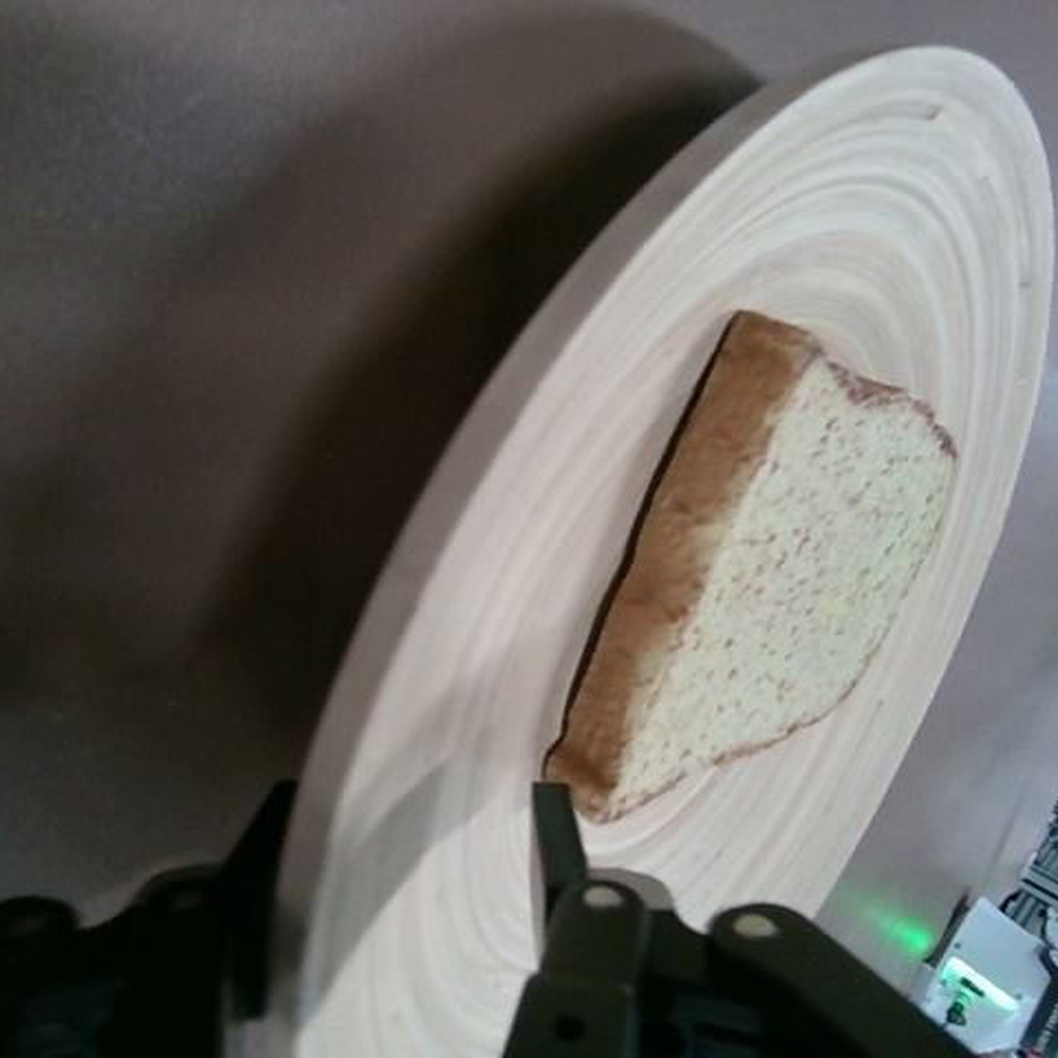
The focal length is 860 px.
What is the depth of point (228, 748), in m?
0.152
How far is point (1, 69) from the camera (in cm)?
9.5
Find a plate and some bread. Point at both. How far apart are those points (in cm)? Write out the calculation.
Plate: at (867, 203), depth: about 17.7 cm
Bread: at (799, 501), depth: about 19.5 cm
Offset in the image plane: about 6.2 cm
Depth offset = 19.5 - 17.7 = 1.8 cm
Straight-line distance = sqrt(offset in the image plane^2 + depth offset^2) = sqrt(6.2^2 + 1.8^2) = 6.5 cm
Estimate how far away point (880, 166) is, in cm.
16.7
